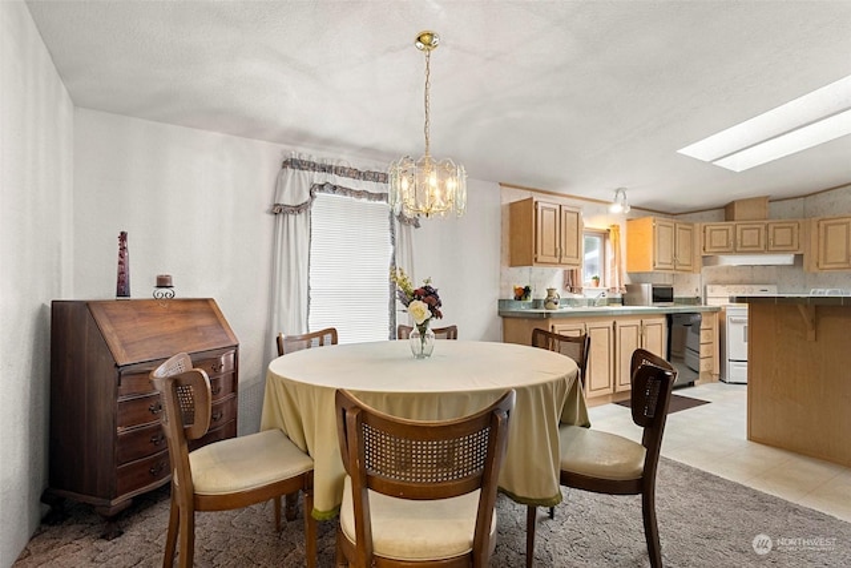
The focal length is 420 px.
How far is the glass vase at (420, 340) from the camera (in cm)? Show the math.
Edges: (423, 325), (423, 358)
Real span ~ 18.0 cm
Span in the image = 358 - 325 = 33 px
Depth = focal length * real span / span in the image = 420 * 18.0 / 33 = 229.1 cm
